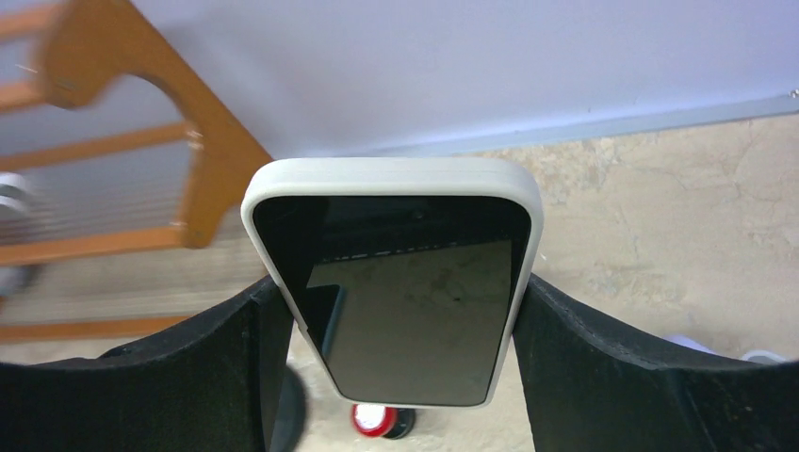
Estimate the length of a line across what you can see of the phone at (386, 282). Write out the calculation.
Actual span ~ 7.2 cm
Endpoints: (276, 282), (526, 282)
Apparent span = 526 - 276 = 250 px
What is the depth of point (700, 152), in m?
0.431
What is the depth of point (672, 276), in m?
0.385
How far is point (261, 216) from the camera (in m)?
0.101
